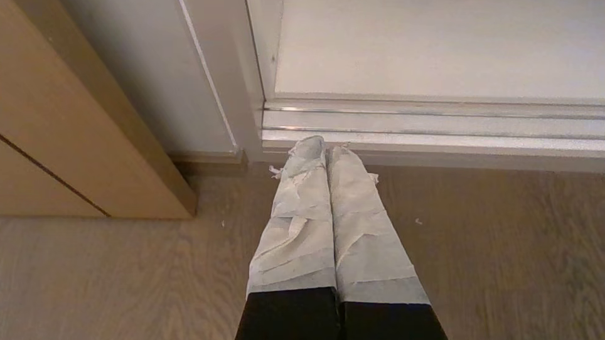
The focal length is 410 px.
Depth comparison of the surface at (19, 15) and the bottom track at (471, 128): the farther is the bottom track at (471, 128).
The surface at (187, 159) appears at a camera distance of seventy-six centimetres.
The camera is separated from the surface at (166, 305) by sixty-nine centimetres.
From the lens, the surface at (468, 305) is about sixty-nine centimetres away.
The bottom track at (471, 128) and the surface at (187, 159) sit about fifty-two centimetres from each other.
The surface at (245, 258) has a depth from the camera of seventy-three centimetres.
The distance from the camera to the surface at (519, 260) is seventy-two centimetres.
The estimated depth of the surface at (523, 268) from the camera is seventy-one centimetres.
